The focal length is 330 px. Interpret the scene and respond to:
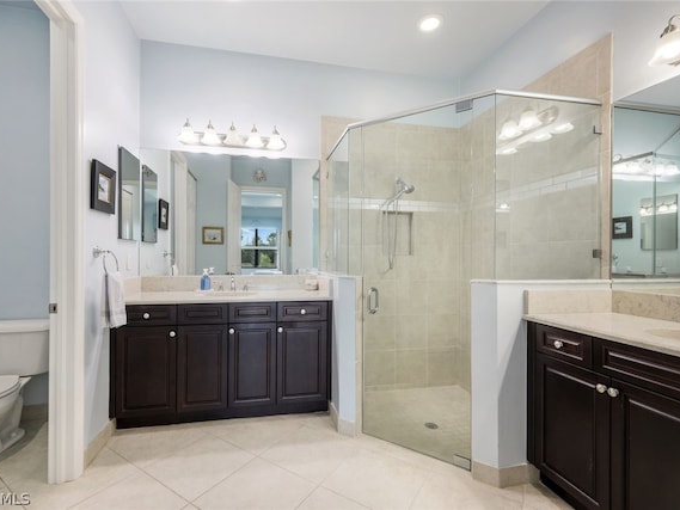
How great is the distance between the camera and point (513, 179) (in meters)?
2.31

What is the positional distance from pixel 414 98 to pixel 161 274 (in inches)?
114

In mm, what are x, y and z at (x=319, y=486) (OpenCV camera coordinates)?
(-110, 1211, 1710)

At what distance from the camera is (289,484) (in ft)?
5.65

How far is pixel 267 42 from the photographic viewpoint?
273 cm

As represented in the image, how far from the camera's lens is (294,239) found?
3.06m

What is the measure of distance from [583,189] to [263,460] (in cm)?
257

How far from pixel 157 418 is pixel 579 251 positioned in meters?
3.05

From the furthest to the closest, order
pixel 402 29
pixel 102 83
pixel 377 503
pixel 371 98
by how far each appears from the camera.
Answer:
pixel 371 98 → pixel 402 29 → pixel 102 83 → pixel 377 503

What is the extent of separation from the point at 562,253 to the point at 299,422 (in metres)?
2.15

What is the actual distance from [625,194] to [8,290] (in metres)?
4.07

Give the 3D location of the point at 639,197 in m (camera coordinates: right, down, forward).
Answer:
(1.66, -0.32, 1.89)

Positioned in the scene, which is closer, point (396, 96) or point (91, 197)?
point (91, 197)

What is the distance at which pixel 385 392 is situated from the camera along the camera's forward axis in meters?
2.81

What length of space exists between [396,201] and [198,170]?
1.77 metres

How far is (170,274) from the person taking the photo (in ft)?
9.15

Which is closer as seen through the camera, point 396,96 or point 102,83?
point 102,83

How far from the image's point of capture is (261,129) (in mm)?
2967

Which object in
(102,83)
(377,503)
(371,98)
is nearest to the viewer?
(377,503)

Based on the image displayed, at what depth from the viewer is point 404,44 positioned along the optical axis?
279 cm

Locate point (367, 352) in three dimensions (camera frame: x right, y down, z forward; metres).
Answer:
(0.20, 0.72, 2.44)

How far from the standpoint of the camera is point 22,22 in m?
2.26

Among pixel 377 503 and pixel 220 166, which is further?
pixel 220 166
